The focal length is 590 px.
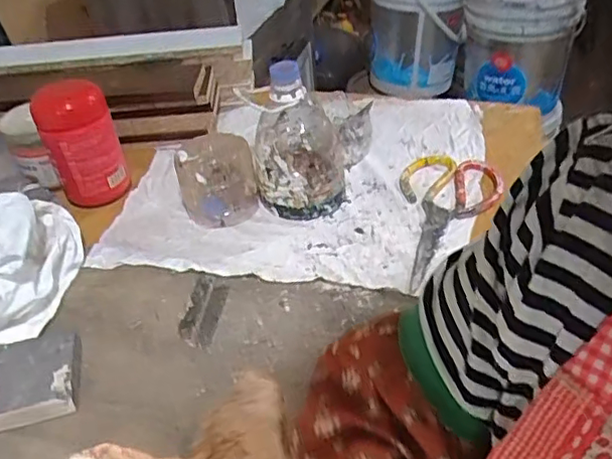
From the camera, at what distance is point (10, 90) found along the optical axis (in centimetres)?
81.6

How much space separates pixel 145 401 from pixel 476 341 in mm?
322

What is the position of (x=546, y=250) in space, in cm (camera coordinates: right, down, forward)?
(10.2, 0.9, 25.1)

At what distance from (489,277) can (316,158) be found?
39.6cm

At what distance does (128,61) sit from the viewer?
828 mm

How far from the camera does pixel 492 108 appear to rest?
876mm

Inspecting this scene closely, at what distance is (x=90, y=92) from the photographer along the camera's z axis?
64.7 cm

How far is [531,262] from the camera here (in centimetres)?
25.3

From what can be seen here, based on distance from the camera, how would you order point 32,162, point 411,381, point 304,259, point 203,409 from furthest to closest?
point 32,162, point 304,259, point 203,409, point 411,381

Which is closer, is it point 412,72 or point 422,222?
point 422,222

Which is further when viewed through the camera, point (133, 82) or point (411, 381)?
point (133, 82)

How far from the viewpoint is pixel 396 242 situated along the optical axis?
65.1 cm

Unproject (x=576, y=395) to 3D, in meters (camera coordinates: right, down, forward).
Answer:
(0.107, 0.066, 0.234)

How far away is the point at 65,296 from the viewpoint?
587mm

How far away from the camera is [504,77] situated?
1.636 metres

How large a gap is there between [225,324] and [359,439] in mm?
271

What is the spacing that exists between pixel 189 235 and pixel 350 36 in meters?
2.338

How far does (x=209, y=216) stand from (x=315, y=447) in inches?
15.58

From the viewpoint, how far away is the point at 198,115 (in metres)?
0.819

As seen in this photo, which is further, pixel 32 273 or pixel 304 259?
pixel 304 259

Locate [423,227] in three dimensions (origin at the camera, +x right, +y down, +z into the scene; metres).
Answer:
(0.131, -0.002, 0.660)

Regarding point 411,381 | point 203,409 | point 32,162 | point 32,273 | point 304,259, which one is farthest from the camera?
point 32,162

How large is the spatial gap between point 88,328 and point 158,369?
8.5cm
